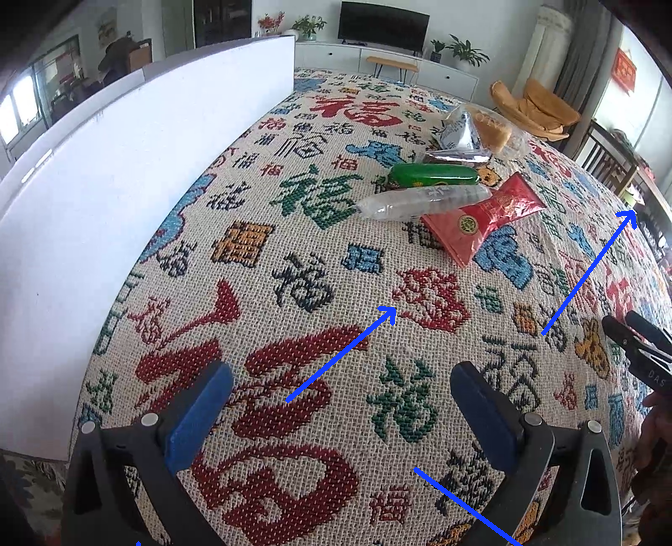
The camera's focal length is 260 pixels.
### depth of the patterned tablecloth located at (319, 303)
Around 136 mm.

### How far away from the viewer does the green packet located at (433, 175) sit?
Around 181 mm.

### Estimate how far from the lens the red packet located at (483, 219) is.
Around 151 mm.

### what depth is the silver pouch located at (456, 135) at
Around 223 mm.

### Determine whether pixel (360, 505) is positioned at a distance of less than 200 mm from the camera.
Yes.

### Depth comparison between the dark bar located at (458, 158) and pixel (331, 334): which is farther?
The dark bar located at (458, 158).

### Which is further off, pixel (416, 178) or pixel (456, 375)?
Pixel (416, 178).

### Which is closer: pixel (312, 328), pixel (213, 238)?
Pixel (312, 328).

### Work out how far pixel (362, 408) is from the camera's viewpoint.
Around 110 mm.

